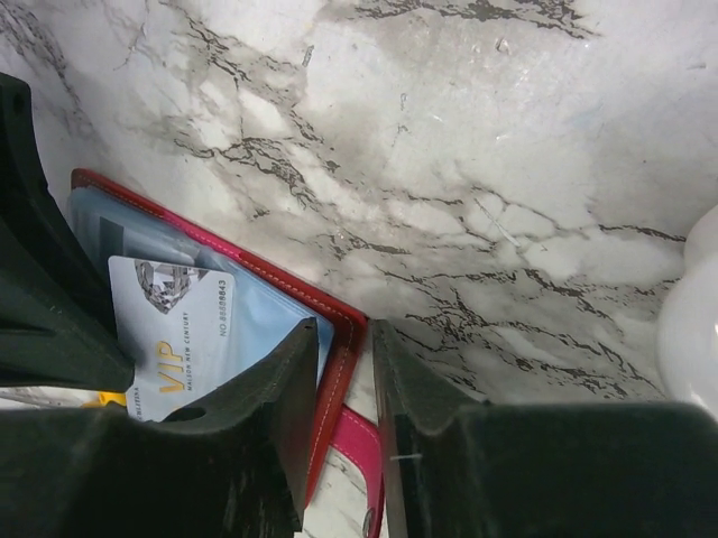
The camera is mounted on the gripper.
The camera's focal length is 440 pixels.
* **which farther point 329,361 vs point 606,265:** Point 329,361
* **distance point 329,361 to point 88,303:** 4.1 inches
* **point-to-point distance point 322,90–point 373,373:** 3.8 inches
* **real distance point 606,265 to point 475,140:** 1.9 inches
